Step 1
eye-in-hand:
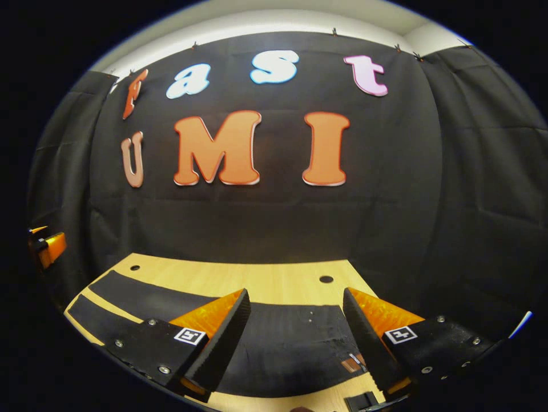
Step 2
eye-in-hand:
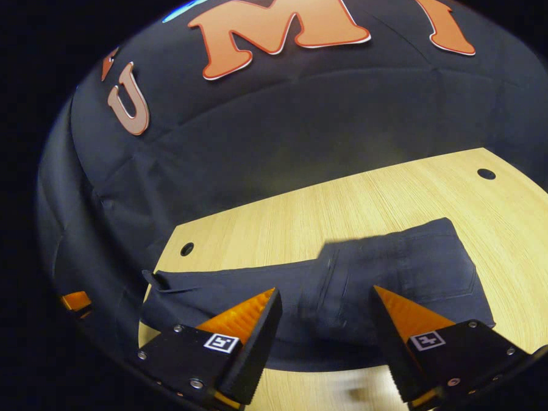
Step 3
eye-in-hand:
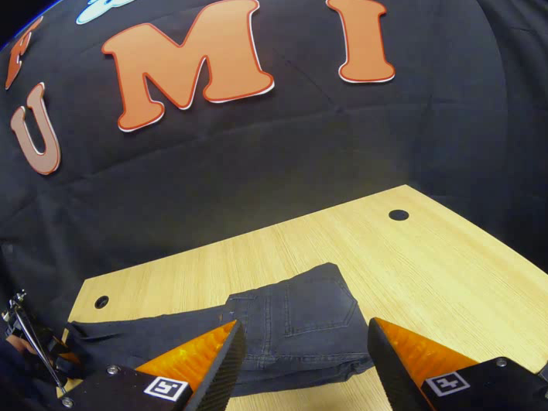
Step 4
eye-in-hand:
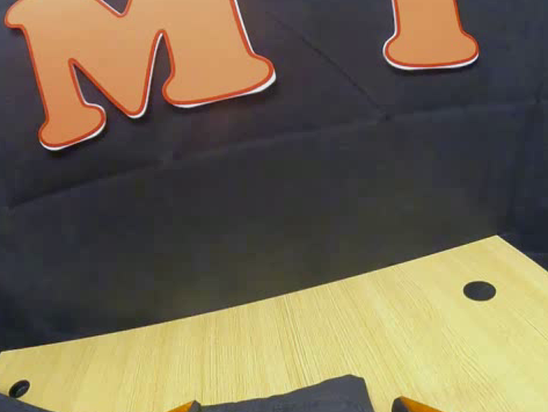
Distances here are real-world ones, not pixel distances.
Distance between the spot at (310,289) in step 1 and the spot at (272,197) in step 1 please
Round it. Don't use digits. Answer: forty centimetres
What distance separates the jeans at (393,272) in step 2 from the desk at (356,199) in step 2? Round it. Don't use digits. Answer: twenty-five centimetres
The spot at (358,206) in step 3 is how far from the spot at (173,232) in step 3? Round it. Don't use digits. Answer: fifty-four centimetres
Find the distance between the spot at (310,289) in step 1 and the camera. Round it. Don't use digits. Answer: fifty-seven centimetres
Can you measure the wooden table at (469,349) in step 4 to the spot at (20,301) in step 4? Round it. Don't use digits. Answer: eighty-three centimetres
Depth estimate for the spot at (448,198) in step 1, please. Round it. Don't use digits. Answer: fifty centimetres
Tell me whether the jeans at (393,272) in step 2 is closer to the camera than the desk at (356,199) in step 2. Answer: yes
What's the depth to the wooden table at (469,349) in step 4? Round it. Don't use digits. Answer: forty-two centimetres
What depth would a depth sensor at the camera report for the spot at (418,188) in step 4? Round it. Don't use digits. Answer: fifty-eight centimetres
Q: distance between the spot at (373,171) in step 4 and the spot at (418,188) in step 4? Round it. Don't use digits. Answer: nine centimetres
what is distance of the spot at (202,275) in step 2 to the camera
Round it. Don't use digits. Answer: forty-one centimetres
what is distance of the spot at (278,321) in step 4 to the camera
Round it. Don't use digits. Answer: sixty centimetres
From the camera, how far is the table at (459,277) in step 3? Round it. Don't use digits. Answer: thirty-six centimetres
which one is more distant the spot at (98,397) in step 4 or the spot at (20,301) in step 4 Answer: the spot at (20,301) in step 4
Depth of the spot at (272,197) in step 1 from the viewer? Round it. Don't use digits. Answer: sixty-eight centimetres
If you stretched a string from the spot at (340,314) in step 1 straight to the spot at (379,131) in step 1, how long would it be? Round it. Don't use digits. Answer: seventy-three centimetres
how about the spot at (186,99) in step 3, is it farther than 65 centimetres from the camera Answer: no
